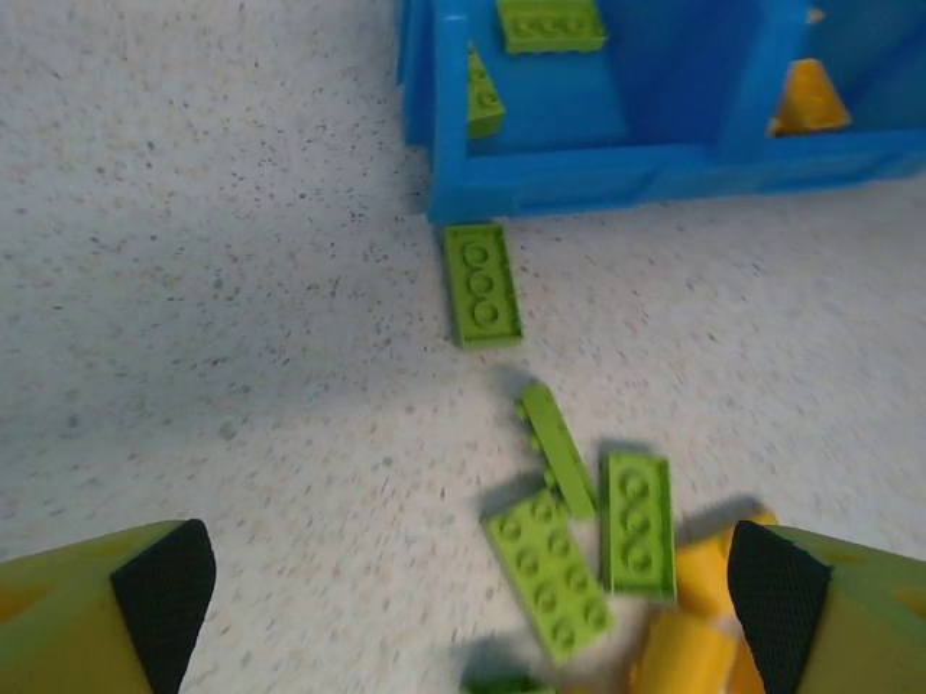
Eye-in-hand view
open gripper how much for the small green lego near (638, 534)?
About 33 mm.
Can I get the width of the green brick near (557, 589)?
About 33 mm.
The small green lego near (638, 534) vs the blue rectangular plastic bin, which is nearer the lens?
The small green lego.
